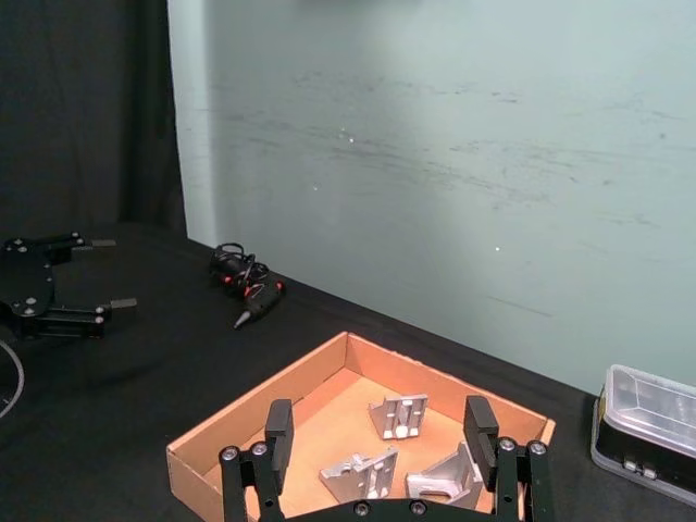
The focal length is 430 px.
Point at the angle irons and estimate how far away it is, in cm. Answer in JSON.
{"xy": [359, 474], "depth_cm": 27.6}
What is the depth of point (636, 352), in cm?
63.8
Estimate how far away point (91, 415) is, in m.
0.344
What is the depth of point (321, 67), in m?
0.837
